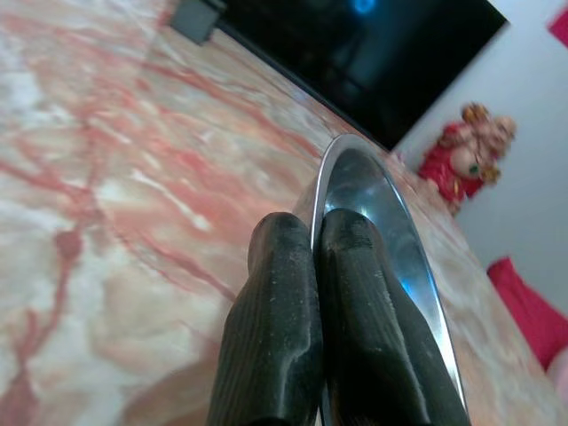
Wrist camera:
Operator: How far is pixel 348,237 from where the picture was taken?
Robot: approximately 83 mm
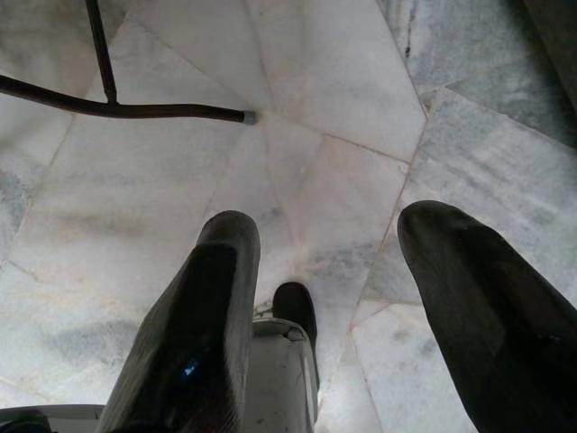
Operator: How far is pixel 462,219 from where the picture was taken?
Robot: approximately 84 mm
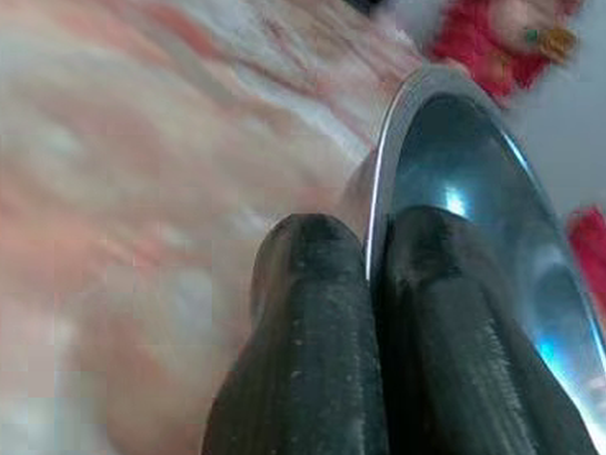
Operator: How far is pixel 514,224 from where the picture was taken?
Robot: approximately 216 mm
